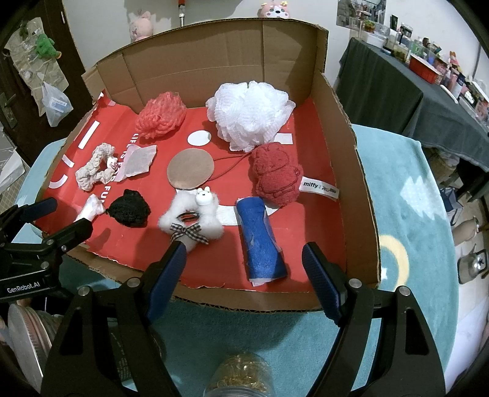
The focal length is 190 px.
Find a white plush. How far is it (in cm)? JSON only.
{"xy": [89, 174], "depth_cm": 18.9}
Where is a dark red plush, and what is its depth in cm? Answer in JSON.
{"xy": [279, 174], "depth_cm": 15.9}
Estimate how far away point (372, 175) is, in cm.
19.4
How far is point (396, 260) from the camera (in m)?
0.138
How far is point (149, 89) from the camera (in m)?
0.247
